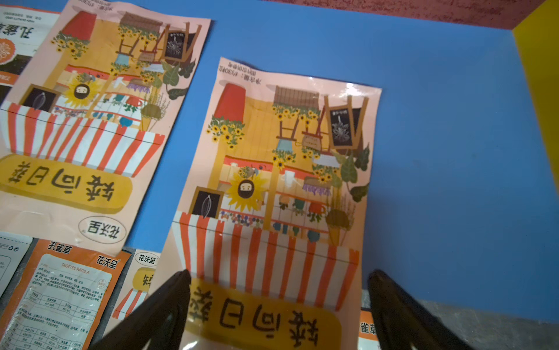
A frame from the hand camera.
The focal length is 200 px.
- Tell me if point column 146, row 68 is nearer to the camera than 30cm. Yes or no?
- Yes.
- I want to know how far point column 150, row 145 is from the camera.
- About 12.9cm.
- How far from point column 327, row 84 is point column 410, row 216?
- About 9.7cm.
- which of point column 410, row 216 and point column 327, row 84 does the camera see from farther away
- Point column 327, row 84.
